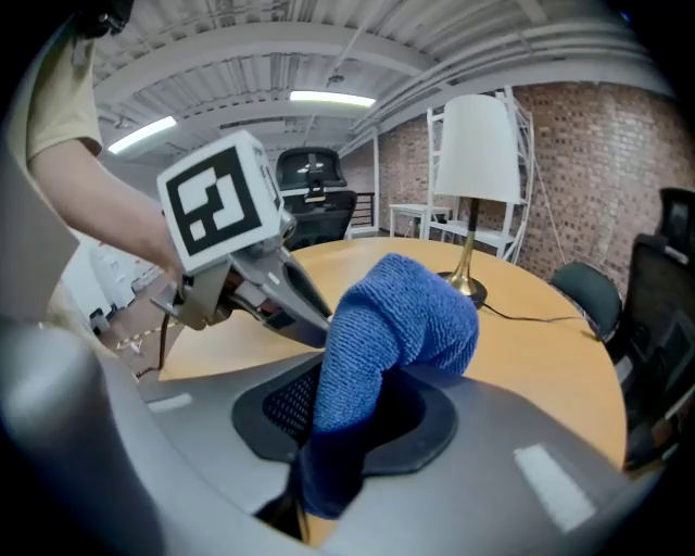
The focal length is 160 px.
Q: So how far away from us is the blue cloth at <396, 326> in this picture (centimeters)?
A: Its depth is about 7.1 cm.
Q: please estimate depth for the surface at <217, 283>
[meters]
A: The camera is 0.093 m from the surface at <217, 283>.
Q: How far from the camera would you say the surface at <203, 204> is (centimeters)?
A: Its depth is about 6.3 cm.
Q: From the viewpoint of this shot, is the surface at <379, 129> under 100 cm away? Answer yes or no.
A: No.
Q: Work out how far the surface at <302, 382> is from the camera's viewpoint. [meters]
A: 0.072 m or so.
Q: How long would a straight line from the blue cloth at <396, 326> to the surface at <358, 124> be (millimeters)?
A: About 4447 mm apart.
